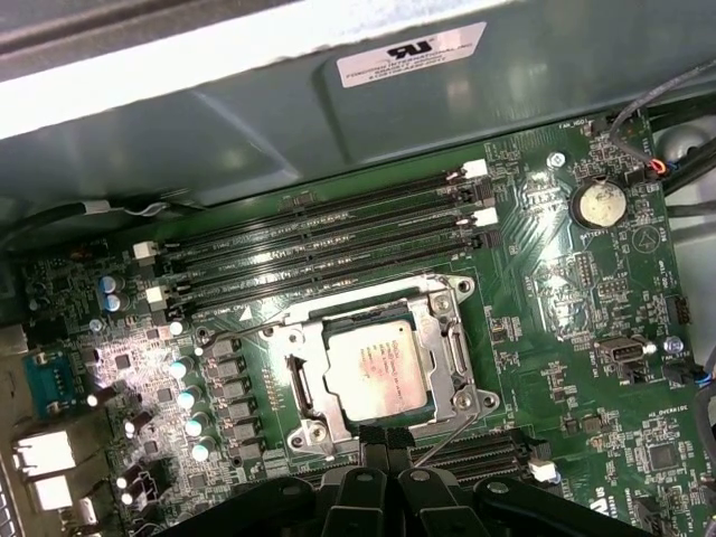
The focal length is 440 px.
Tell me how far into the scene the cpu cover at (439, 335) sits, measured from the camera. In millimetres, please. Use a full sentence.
The camera is separated from the cpu cover at (439, 335) by 199 millimetres.
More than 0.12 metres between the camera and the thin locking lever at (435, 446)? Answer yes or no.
Yes
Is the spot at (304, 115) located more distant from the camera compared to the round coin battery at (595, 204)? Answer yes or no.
No
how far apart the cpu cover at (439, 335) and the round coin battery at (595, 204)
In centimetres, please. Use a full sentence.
Measured in 3D, the distance from the cpu cover at (439, 335) to the round coin battery at (595, 204) is 9.0 centimetres.
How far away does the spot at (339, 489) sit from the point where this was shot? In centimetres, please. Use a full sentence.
The z-distance from the camera to the spot at (339, 489) is 10.2 centimetres.
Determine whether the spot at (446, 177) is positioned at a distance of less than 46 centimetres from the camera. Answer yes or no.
Yes
